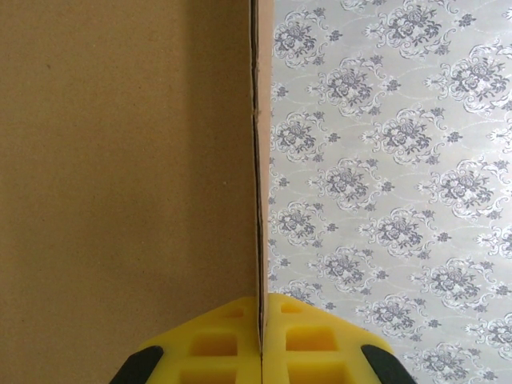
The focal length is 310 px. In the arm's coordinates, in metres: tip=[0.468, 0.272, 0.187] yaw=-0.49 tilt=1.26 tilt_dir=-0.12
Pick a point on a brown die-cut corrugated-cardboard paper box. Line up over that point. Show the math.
Brown die-cut corrugated-cardboard paper box: at (134, 212)
Where the gripper would land: (27, 276)
Gap right in the picture ≈ 0.012 m
Gap up in the picture ≈ 0.026 m
Picture right, in the arm's axes = (cos(yaw), sin(yaw)) = (cos(-0.49), sin(-0.49)) = (0.882, -0.471)
Picture up, in the arm's axes = (-sin(yaw), cos(yaw)) = (0.471, 0.882)
Move = gap right × picture right + gap up × picture up = 0.012 × (0.882, -0.471) + 0.026 × (0.471, 0.882) = (0.023, 0.017) m
New position = tip + move = (0.468, 0.272) + (0.023, 0.017) = (0.491, 0.289) m
Distance to move = √(0.023² + 0.017²) = 0.029 m
Lined up before the move (within 0.02 m)? 0.029 ≥ 0.02, so no
